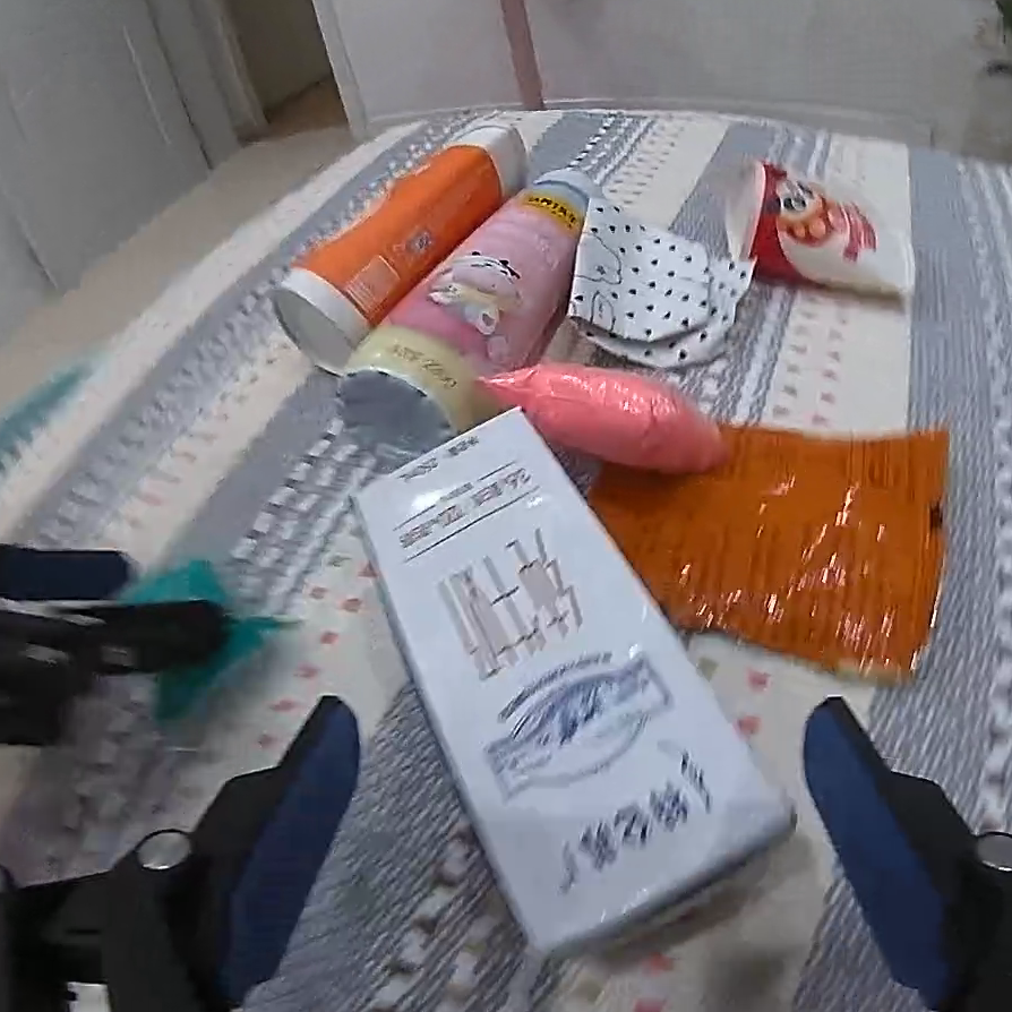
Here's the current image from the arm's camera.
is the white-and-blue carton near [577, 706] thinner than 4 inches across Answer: Yes
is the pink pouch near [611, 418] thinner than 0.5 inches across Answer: No
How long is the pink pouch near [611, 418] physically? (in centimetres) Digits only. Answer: 7.2
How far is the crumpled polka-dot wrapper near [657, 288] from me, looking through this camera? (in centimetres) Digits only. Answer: 26.9
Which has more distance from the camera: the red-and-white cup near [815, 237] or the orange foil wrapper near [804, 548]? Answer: red-and-white cup
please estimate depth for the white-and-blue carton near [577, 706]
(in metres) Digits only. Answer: 0.135
